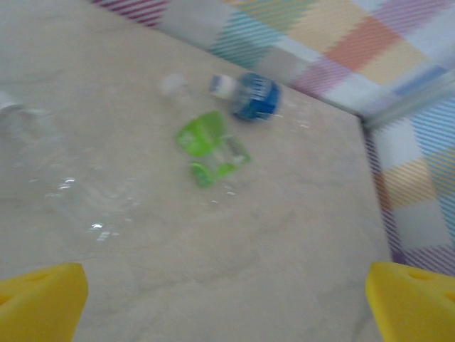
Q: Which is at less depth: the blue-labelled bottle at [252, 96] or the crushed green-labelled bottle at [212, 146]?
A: crushed green-labelled bottle
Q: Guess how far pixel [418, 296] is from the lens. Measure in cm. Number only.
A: 7.0
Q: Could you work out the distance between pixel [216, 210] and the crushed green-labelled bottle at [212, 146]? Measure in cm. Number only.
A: 8.5
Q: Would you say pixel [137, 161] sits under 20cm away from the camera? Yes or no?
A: no
